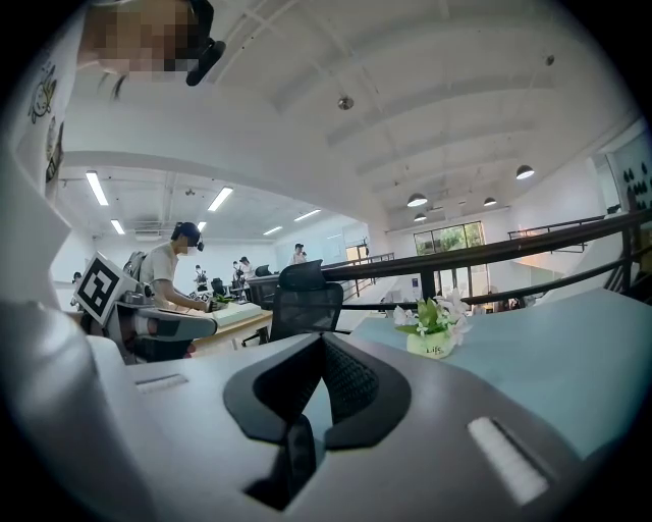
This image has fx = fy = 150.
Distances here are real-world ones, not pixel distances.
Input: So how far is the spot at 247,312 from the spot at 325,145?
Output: 3.3 meters
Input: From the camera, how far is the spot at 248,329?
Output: 0.9 meters
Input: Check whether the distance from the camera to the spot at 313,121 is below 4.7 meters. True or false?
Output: True
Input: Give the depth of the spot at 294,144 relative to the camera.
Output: 2.1 meters
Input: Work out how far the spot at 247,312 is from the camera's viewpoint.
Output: 1.0 meters
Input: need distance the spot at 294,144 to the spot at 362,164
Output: 2.2 meters
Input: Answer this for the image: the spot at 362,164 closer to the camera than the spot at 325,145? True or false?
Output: False
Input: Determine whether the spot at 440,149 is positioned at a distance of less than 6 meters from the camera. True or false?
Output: True
